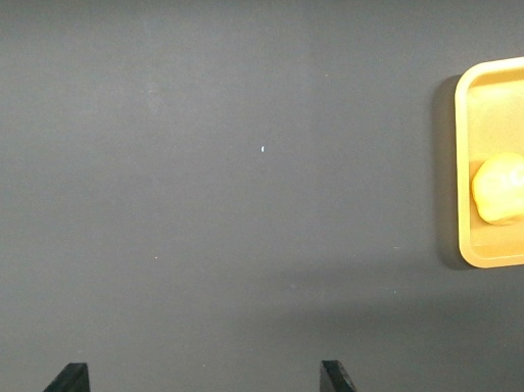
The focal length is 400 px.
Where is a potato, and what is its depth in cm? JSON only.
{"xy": [503, 188], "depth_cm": 49.2}
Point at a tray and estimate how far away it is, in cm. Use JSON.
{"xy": [472, 101], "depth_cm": 51.5}
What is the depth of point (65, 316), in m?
0.605
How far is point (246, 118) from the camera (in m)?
0.537
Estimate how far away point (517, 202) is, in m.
0.493
